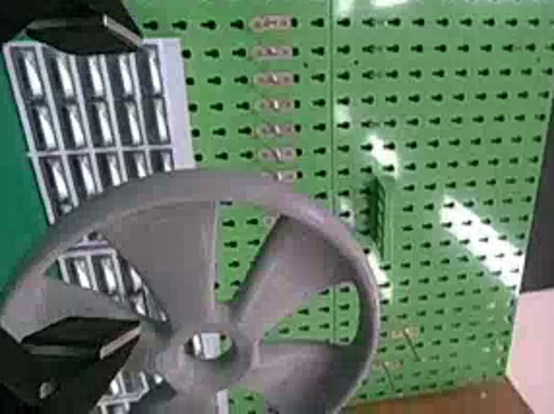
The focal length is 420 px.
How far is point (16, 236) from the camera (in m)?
0.608
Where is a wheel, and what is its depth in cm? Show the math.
Location: (152, 215)
Edges: (10, 292), (376, 292)
Size in pixels = 376 − 10 = 366 px
Actual size ≈ 25.6 cm
Depth = focal length × actual size ÷ size in pixels = 420 × 25.6 ÷ 366 = 29.4 cm
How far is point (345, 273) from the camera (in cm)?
34.8
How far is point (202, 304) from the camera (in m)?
0.307
